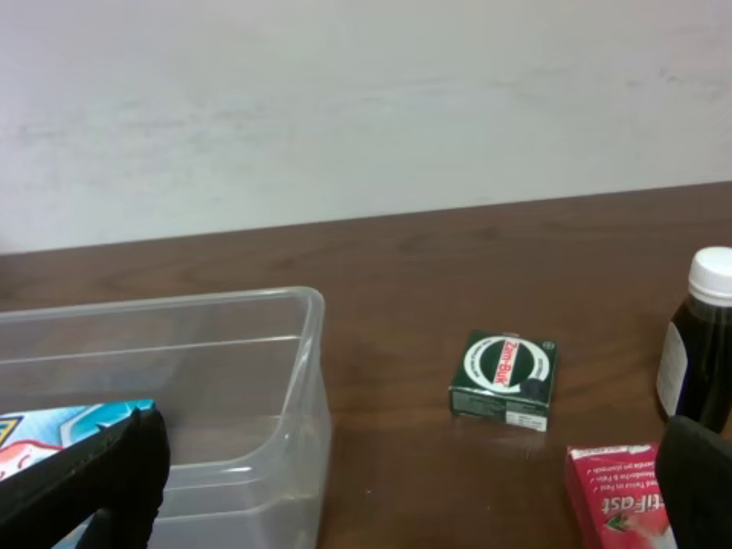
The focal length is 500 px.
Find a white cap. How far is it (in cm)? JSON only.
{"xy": [723, 276], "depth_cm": 24.7}
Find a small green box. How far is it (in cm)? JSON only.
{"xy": [505, 372], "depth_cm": 32.1}
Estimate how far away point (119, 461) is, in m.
0.080
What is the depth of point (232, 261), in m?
0.545
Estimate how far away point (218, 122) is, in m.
0.547
